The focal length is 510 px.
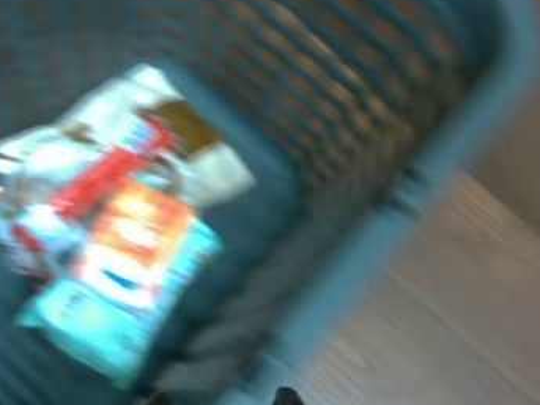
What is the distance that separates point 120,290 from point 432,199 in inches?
7.13

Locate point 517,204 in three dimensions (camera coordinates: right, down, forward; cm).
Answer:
(27.9, 0.3, 61.5)

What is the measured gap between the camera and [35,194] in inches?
15.96

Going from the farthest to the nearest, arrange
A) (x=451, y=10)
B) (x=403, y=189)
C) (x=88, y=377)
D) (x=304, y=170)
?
1. (x=304, y=170)
2. (x=88, y=377)
3. (x=451, y=10)
4. (x=403, y=189)

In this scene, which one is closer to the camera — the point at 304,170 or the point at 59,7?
the point at 59,7

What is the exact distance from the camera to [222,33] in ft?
1.50

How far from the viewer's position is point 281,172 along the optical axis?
51.0 centimetres

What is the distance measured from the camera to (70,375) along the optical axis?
1.269 ft

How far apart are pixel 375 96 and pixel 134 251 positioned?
8.35 inches

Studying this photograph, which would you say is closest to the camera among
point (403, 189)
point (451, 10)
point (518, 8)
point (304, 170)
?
point (403, 189)

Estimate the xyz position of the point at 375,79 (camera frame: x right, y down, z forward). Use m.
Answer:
(0.075, -0.089, 0.388)

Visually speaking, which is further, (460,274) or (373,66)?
(460,274)

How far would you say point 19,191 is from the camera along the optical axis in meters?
0.41

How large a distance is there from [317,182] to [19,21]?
280mm

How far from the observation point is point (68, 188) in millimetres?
414

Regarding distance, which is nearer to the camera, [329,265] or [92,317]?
[329,265]

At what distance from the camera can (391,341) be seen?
51.2 centimetres

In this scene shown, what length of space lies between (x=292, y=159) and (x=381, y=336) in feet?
0.64

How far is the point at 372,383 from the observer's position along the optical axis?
489mm

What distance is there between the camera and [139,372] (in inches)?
15.85

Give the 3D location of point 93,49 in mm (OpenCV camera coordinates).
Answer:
(-150, -130, 429)

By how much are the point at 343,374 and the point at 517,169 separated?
11.65 inches

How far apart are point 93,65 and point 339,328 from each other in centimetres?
33.5
